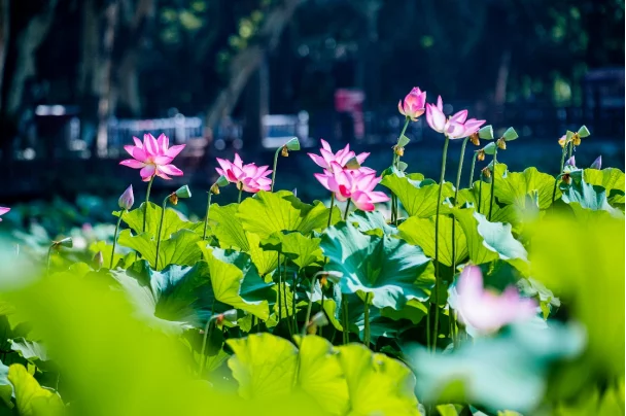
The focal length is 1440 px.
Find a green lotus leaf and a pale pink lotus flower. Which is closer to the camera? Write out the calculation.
Green lotus leaf: pixel (378, 266), depth ≈ 498.3 cm
Pale pink lotus flower: pixel (488, 304), depth ≈ 334.5 cm
Compare the depths: 334.5 < 498.3
Closer: pale pink lotus flower
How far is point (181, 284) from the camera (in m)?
5.20
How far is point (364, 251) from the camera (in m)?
4.98
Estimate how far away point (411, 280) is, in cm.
494.1
